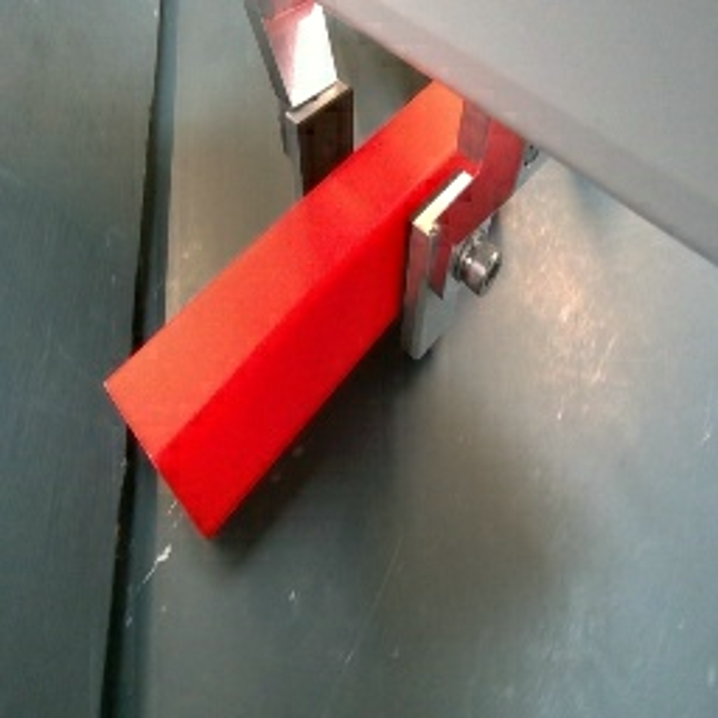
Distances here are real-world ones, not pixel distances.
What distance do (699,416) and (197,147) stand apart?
0.680 ft

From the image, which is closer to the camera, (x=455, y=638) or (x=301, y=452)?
(x=455, y=638)

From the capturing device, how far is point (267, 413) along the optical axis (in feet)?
0.374

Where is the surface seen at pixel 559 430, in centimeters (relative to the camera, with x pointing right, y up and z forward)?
(6.4, -1.7, 13.5)

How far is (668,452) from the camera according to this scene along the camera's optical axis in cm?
13.1

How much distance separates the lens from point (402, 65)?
221 millimetres

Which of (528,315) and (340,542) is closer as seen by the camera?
(340,542)

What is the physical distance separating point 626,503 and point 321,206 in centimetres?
10.9

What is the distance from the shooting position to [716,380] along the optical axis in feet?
0.463

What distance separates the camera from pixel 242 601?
11.6 centimetres

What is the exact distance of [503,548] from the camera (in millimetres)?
120

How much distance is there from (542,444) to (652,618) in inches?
1.65

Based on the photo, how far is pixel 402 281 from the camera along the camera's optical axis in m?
0.141

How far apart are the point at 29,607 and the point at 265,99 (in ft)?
0.593

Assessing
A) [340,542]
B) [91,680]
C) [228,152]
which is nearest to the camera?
[91,680]

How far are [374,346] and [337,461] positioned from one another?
0.034 meters

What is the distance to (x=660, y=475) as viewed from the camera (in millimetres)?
128

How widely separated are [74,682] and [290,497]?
0.192ft

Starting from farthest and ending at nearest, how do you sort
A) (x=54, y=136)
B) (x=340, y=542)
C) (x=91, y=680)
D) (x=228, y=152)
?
(x=228, y=152) > (x=54, y=136) > (x=340, y=542) > (x=91, y=680)

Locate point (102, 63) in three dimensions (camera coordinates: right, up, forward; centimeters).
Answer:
(-10.4, 9.3, 18.1)

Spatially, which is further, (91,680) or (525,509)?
(525,509)

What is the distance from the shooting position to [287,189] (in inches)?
7.23

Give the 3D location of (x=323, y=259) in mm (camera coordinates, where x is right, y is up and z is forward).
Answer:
(-7, 20, 116)
